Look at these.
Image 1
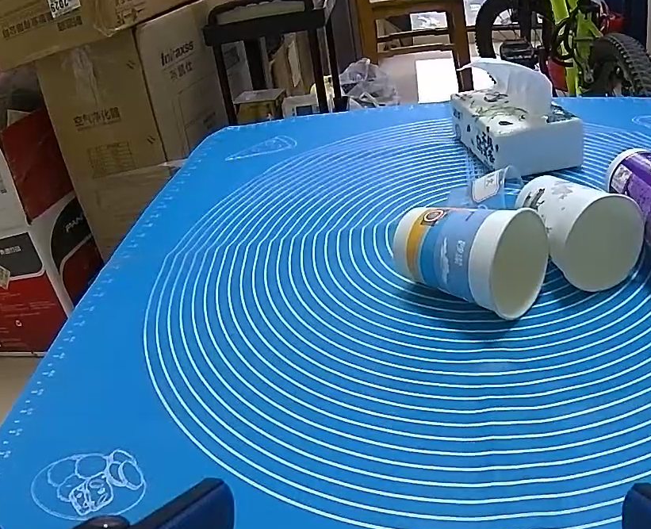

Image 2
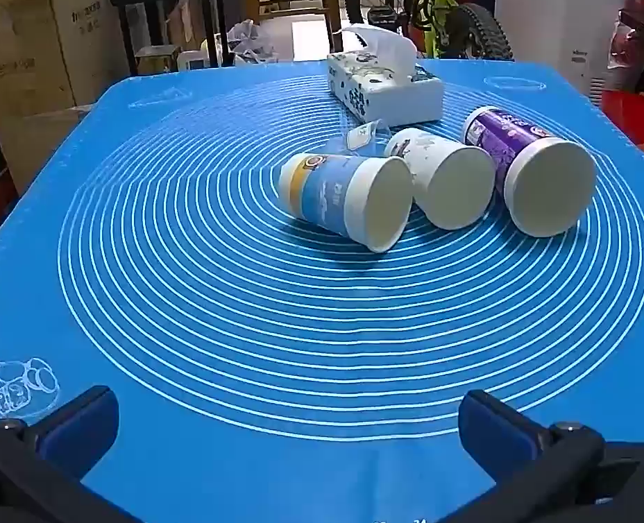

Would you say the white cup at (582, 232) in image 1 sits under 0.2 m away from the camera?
Nope.
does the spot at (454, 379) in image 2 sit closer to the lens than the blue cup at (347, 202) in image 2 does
Yep.
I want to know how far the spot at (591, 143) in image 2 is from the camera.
0.513 m.
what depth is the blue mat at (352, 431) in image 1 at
0.308 m.
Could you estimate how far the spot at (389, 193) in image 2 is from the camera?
0.360 m.
